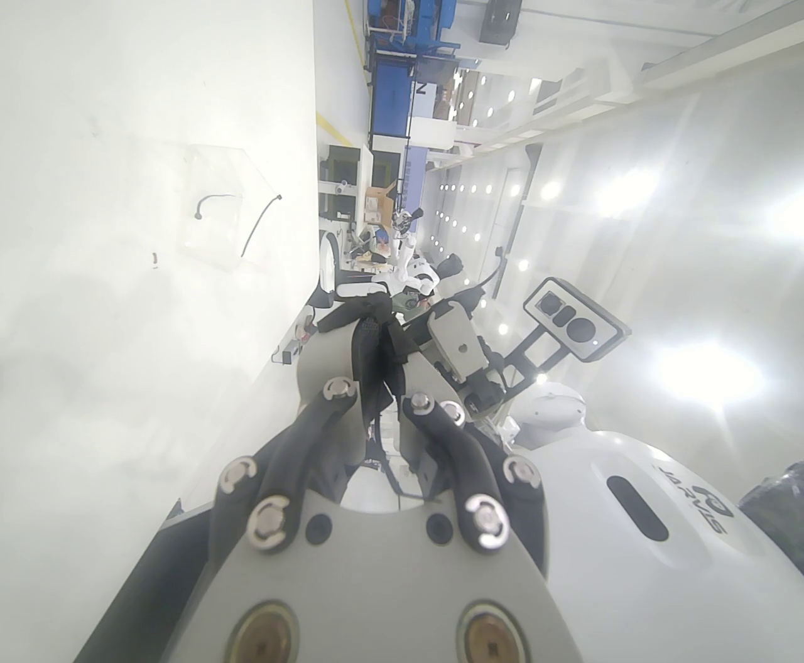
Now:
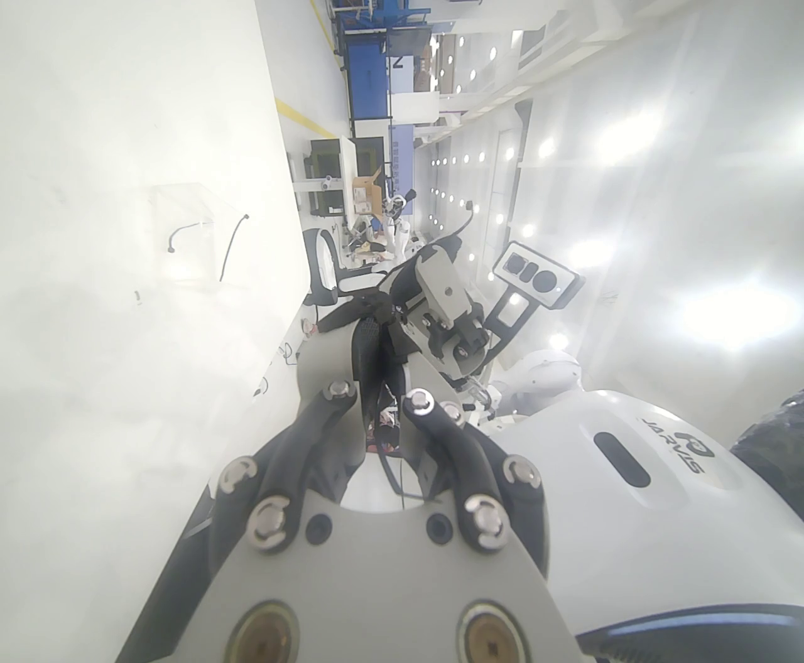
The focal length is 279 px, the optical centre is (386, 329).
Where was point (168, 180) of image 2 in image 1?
[207, 143]
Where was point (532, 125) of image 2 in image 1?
[539, 167]
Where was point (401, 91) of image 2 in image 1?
[421, 115]
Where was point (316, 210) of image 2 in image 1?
[324, 212]
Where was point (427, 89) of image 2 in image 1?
[445, 118]
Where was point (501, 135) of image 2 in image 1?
[509, 172]
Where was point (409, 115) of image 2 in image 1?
[426, 139]
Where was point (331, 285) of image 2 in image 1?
[329, 288]
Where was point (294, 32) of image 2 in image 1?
[328, 41]
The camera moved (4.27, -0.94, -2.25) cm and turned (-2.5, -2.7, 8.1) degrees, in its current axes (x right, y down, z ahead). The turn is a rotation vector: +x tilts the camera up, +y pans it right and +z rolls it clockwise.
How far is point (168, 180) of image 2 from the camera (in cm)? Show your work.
In image 1: (207, 143)
Lens distortion: small
With the camera's turn undone = (207, 143) rotated by (2.5, 2.7, -8.1) degrees = (195, 158)
Parallax in x = 195 - 168 = 27 px
Pixels from centre = 195 - 386 = -191 px
Depth = (focal length · move right - pixels from centre · move ahead) / parallax = (279 · 4.27 - (-191) · (-2.25)) / 27 = (1191.33 - 429.75) / 27 = 761.58 / 27 = 28.2 cm
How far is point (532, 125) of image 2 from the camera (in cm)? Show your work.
In image 1: (539, 167)
Lens distortion: small
With the camera's turn undone = (539, 167) rotated by (2.5, 2.7, -8.1) degrees = (534, 123)
Parallax in x = 534 - 532 = 2 px, too small to triangulate
Depth by eye ≈ 478.1 cm
